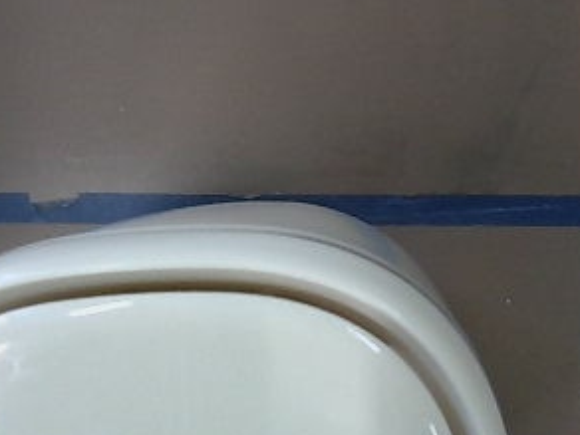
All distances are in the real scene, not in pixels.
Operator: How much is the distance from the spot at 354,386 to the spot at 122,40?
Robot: 16.4 cm
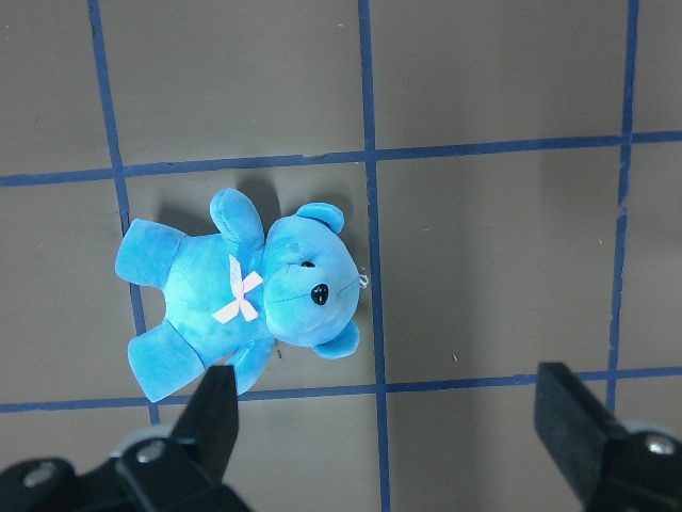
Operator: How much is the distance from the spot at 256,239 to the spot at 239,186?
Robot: 6.8 cm
